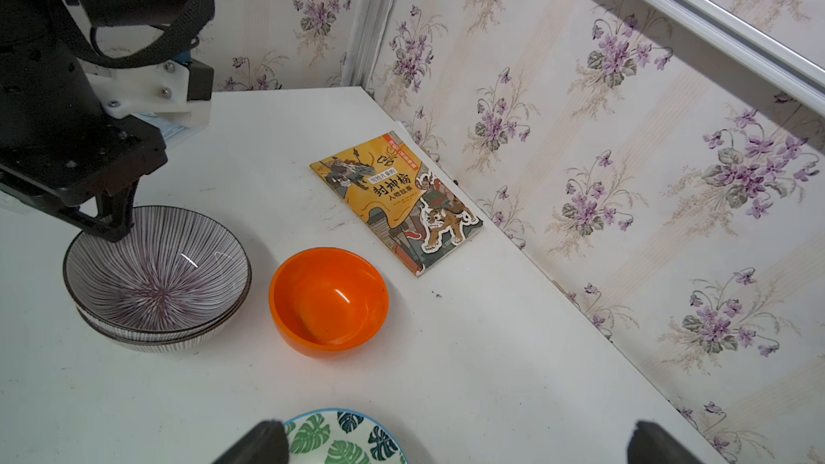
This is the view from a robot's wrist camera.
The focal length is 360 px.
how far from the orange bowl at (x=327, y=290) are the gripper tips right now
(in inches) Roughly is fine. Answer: about 13 in
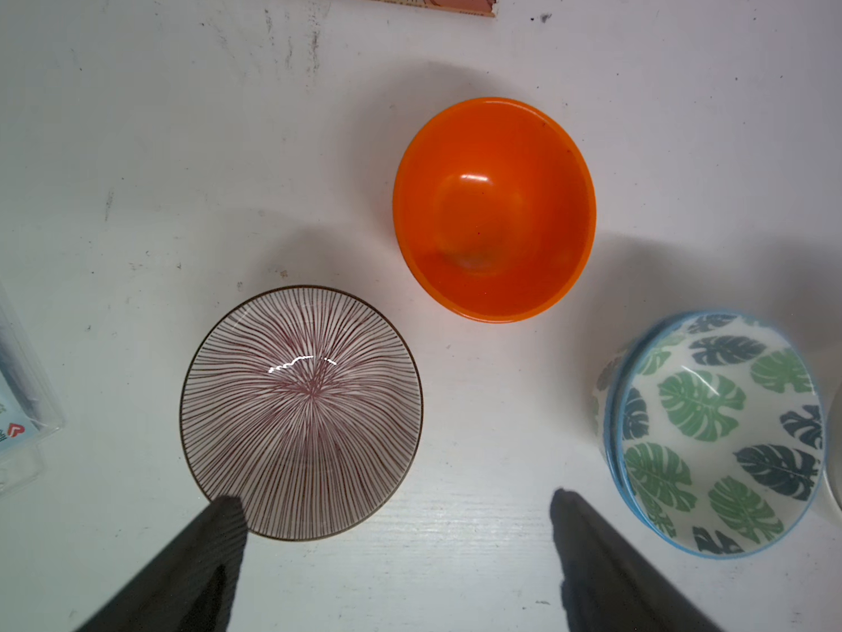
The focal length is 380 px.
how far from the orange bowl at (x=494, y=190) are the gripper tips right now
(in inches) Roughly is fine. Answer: about 8 in
